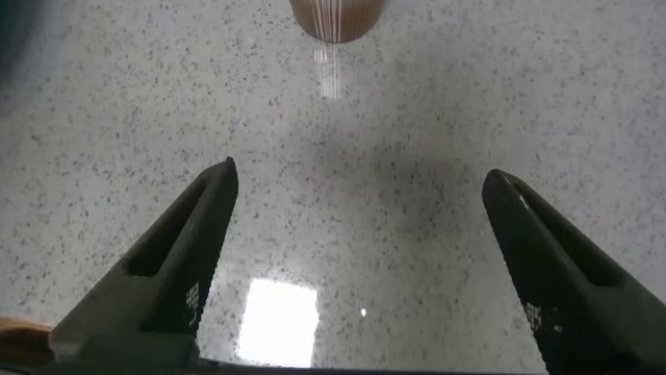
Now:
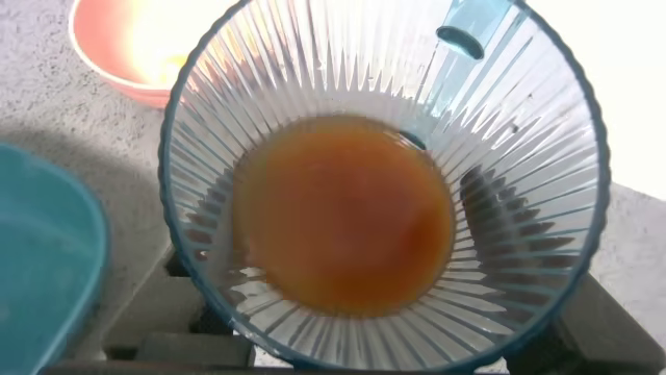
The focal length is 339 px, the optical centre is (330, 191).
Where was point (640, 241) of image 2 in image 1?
out of view
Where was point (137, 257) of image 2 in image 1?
out of view
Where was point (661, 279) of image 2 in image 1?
out of view
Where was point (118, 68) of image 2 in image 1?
out of view
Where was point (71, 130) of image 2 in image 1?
out of view
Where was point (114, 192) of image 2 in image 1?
out of view
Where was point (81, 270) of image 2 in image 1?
out of view
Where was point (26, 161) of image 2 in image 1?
out of view
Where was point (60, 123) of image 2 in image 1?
out of view
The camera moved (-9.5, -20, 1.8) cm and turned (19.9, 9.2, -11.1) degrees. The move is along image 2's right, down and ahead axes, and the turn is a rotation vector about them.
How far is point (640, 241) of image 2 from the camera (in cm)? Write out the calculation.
Match in image 1: out of view, so can't triangulate
Depth ≈ 37.3 cm
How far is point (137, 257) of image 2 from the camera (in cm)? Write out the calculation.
Match in image 1: out of view, so can't triangulate
Depth ≈ 27.6 cm
